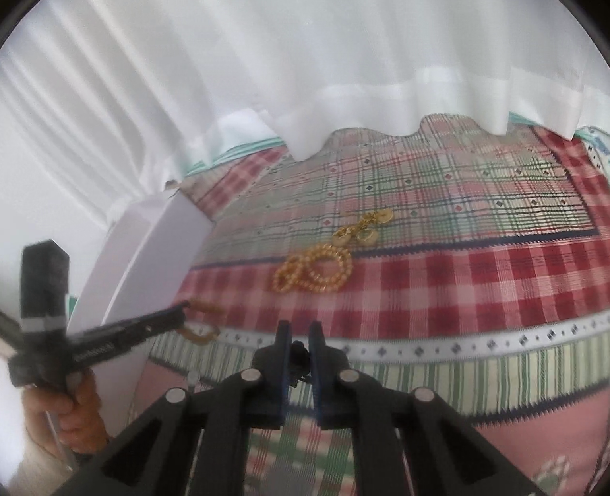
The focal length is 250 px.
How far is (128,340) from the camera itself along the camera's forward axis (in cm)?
14.0

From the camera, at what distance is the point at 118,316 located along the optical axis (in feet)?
0.899

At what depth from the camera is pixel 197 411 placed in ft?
0.186

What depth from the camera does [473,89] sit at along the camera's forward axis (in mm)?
237

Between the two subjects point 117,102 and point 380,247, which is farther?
point 117,102

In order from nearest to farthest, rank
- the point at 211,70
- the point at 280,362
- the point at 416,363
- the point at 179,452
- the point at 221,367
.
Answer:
the point at 179,452 < the point at 280,362 < the point at 416,363 < the point at 221,367 < the point at 211,70

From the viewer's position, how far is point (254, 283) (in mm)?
298

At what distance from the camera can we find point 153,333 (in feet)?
0.546

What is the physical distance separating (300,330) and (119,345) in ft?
0.556

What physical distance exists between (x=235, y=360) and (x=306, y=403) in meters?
0.100

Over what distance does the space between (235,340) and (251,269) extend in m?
0.096

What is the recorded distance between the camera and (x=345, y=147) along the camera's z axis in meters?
0.372

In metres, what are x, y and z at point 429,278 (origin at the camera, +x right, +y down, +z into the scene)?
(0.117, 0.027, 0.207)

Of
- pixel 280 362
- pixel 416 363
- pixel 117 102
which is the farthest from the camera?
pixel 117 102

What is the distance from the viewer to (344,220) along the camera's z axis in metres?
0.291

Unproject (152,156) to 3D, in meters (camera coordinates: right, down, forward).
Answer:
(-0.448, -0.280, 0.586)

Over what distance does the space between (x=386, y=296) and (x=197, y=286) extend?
274mm

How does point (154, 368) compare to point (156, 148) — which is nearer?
point (154, 368)

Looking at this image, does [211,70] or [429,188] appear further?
[211,70]

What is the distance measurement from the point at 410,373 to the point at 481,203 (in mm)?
196

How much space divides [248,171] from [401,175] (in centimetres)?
30.7

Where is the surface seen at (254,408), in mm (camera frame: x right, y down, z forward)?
(-15, 48, 61)

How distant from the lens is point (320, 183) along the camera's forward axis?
0.350m
